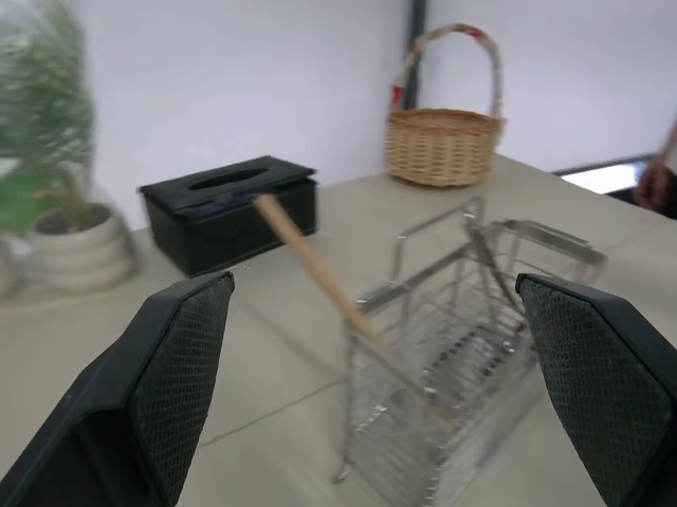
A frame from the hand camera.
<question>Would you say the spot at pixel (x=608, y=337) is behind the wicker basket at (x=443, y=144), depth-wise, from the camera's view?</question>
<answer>No.</answer>
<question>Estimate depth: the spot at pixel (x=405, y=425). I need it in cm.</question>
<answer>23.1 cm.</answer>
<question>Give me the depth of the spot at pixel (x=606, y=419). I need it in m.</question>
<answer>0.071 m.</answer>
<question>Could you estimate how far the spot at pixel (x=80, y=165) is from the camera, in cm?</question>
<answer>44.3 cm.</answer>
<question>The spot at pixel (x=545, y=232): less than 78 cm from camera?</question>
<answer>Yes.</answer>
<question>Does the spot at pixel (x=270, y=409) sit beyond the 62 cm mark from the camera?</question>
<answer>No.</answer>
